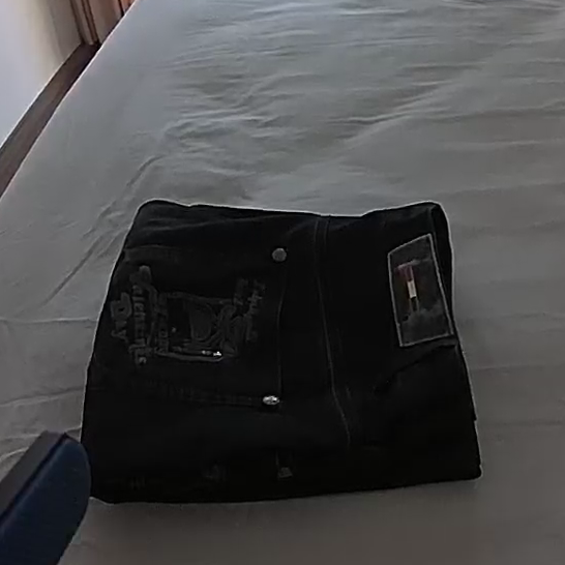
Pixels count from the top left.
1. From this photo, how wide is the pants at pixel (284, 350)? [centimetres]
about 26.3 centimetres
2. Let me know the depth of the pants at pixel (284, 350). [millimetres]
about 438 millimetres
